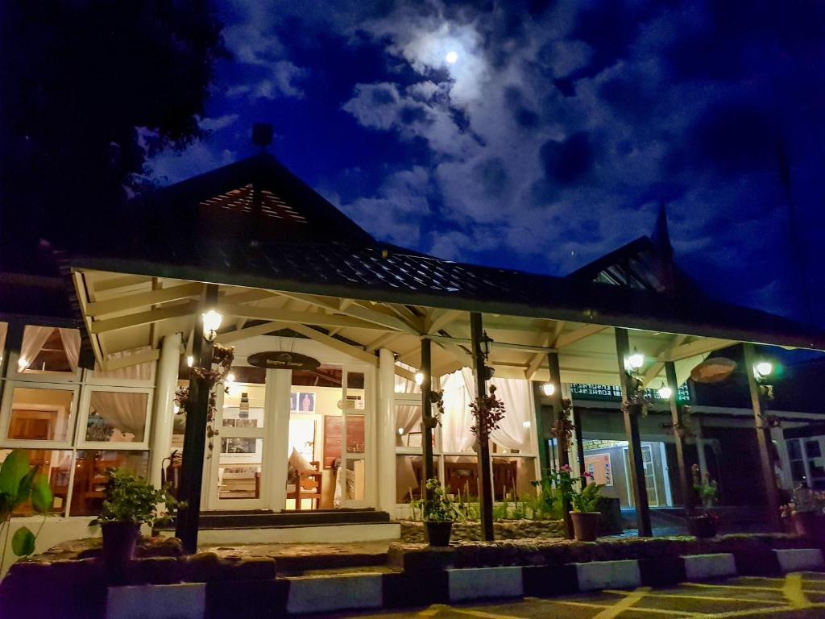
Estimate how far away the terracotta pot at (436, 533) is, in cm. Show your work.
Endpoints: (423, 523), (452, 523)
Physical size ~ 31.5 cm
Size in pixels = 452 - 423 = 29 px
Focal length ~ 570 px
Depth = focal length * physical size / size in pixels = 570 * 31.5 / 29 = 619.1 cm
